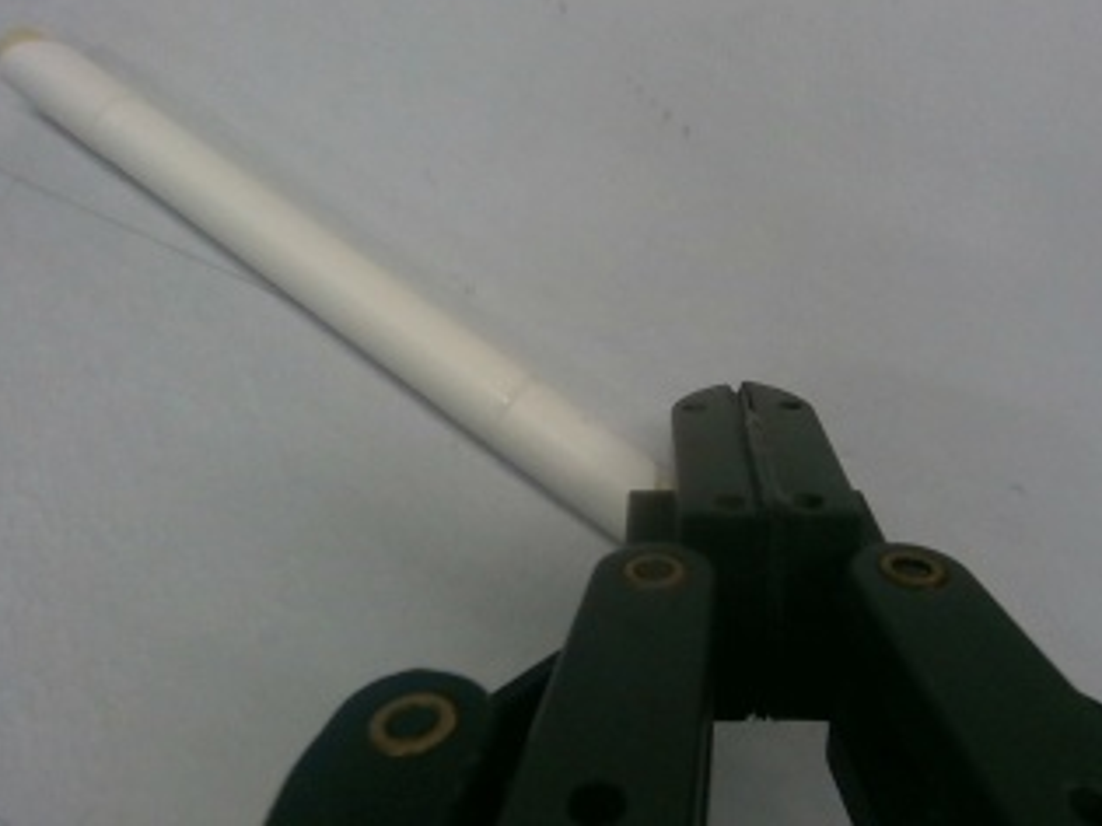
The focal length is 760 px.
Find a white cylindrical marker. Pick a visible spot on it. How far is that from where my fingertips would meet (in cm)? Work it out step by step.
Where the fingertips would meet: at (726, 449), depth ≈ 11.2 cm
White cylindrical marker: at (481, 386), depth ≈ 11.5 cm
Forward = object depth − fingertip depth = 11.5 − 11.2 = 0.3 cm
Right of the fingertips ≈ -3.7 cm
Down from the fingertips ≈ -0.9 cm
Total distance = √(forward² + right² + down²) = √(0.3² + (-3.7)² + (-0.9)²) = 3.8 cm
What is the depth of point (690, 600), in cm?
6.7
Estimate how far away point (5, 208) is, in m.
0.14
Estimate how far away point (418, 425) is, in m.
0.13
